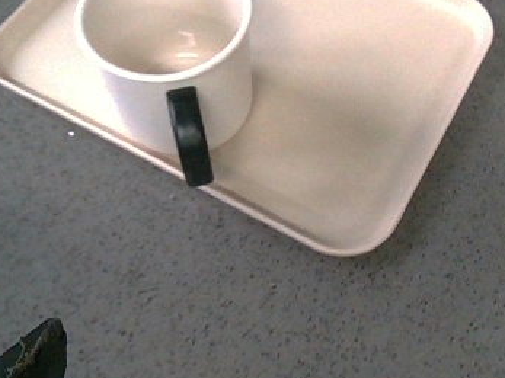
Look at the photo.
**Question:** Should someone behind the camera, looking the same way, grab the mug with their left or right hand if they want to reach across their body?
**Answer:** right

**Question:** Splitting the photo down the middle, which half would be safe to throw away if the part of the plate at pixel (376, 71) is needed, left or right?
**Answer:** left

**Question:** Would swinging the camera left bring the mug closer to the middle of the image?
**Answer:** yes

